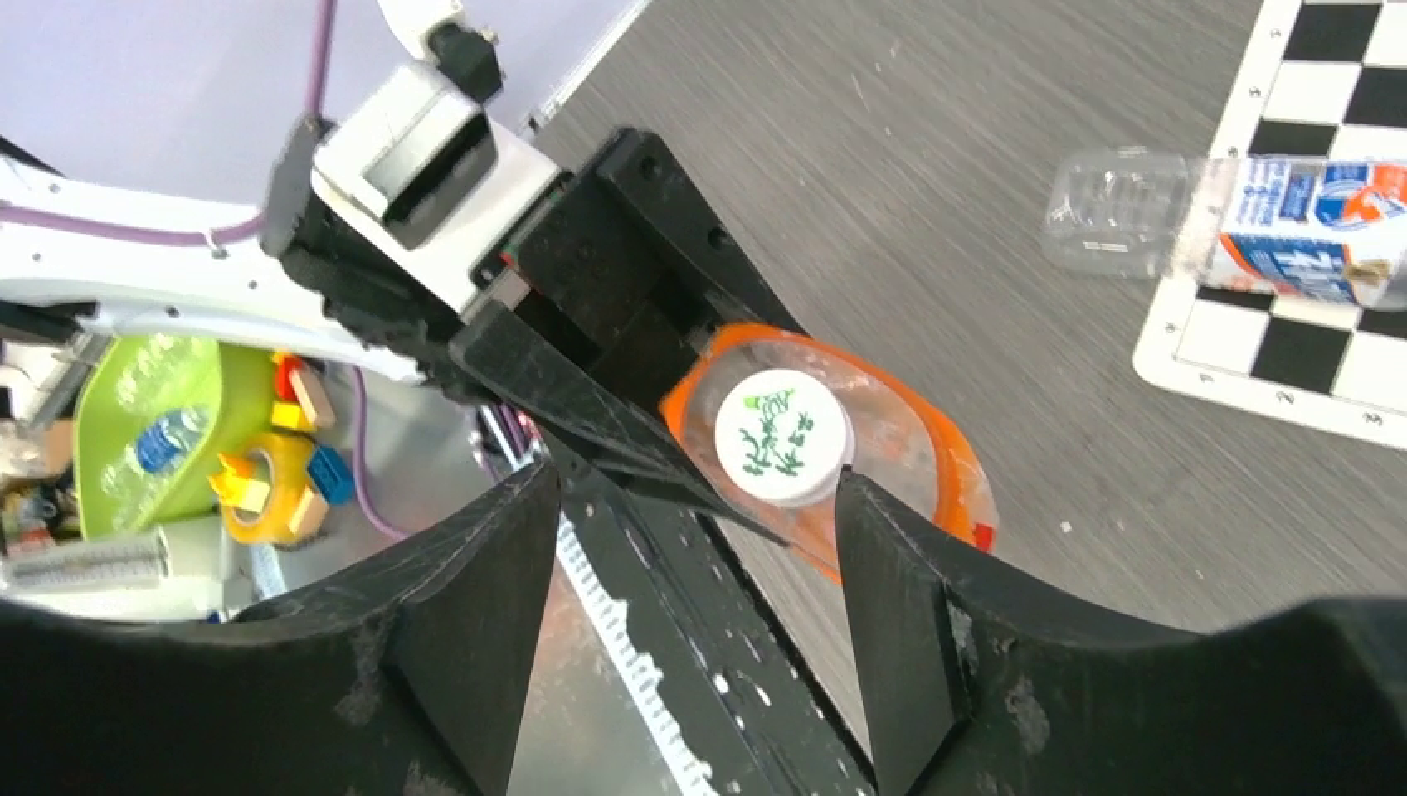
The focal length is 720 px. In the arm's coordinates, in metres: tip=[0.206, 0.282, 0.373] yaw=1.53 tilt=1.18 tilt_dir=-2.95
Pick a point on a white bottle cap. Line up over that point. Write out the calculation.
White bottle cap: at (783, 435)
Where the gripper would land: (721, 487)
Error right in the picture ≈ 0.015 m
Error up in the picture ≈ 0.011 m
Picture right, in the arm's axes = (cos(yaw), sin(yaw)) = (cos(1.53), sin(1.53)) = (0.041, 0.999)
Picture up, in the arm's axes = (-sin(yaw), cos(yaw)) = (-0.999, 0.041)
Move = error right × picture right + error up × picture up = 0.015 × (0.041, 0.999) + 0.011 × (-0.999, 0.041) = (-0.010, 0.015) m
Goal = tip + move = (0.206, 0.282) + (-0.010, 0.015) = (0.196, 0.297) m
Length of the move = √((-0.010)² + 0.015²) = 0.018 m
Lined up before moving (within 0.02 m)? 0.018 < 0.02, so yes
